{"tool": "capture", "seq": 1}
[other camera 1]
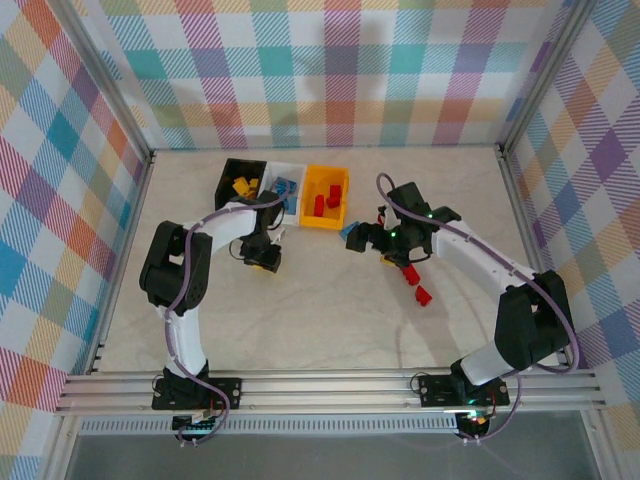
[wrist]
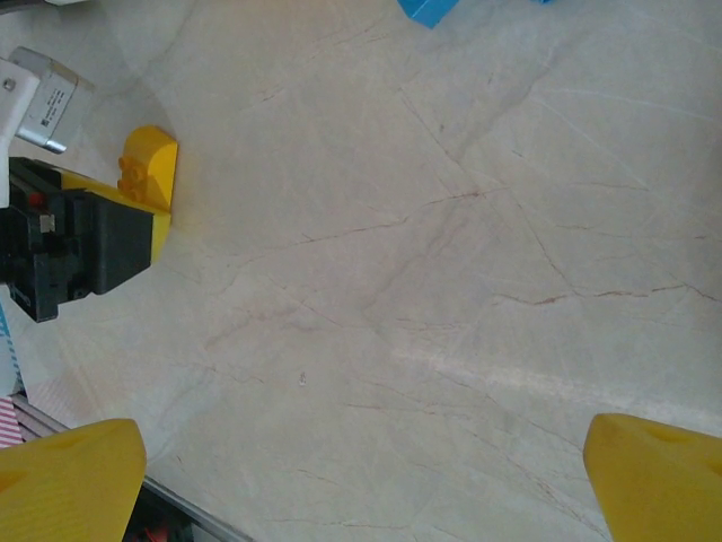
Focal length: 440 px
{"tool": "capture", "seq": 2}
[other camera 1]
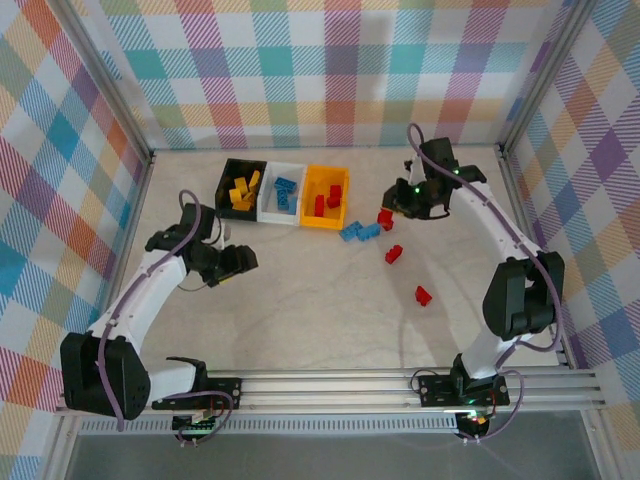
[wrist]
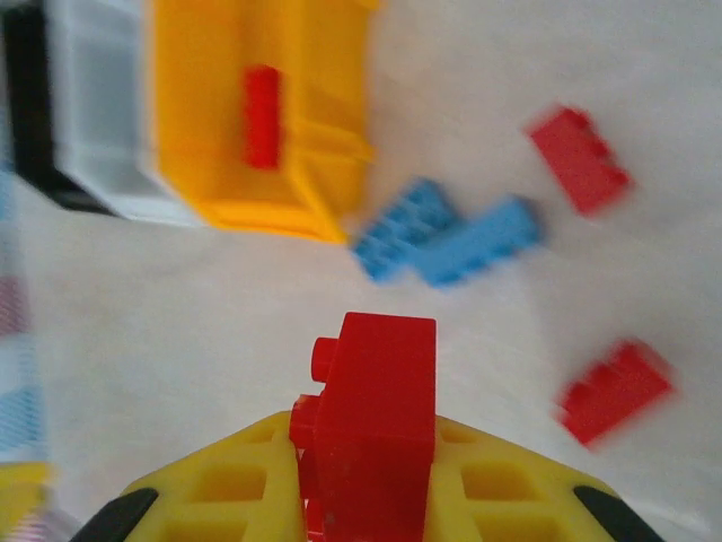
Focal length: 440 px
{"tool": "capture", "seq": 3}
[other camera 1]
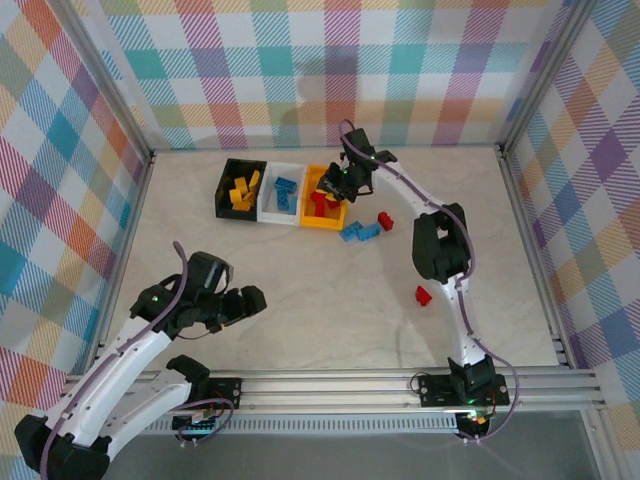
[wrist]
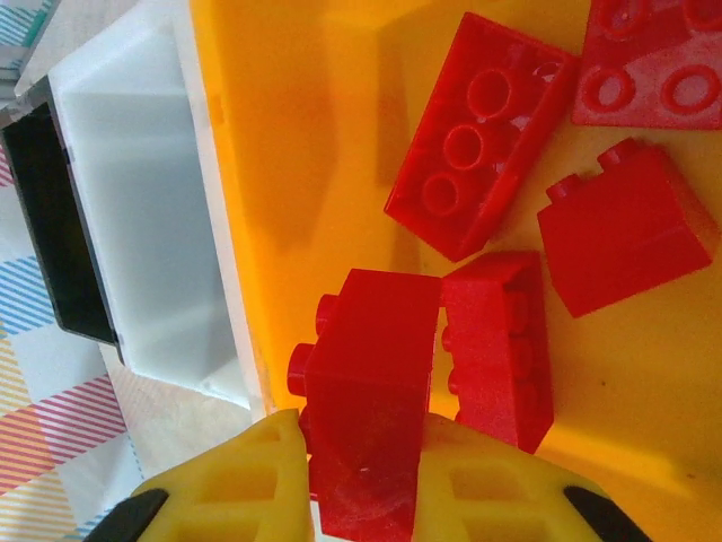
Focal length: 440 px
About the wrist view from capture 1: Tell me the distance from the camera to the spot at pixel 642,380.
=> about 17.0 centimeters
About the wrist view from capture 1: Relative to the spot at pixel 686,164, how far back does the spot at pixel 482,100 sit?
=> about 3.1 centimeters
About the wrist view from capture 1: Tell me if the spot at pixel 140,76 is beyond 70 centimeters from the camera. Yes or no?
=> no
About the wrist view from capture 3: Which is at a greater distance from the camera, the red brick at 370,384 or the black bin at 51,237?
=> the black bin
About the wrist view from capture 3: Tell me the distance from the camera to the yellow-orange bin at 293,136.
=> about 12.5 centimeters
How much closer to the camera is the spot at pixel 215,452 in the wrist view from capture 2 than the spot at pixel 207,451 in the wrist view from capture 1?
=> 29.4 centimeters
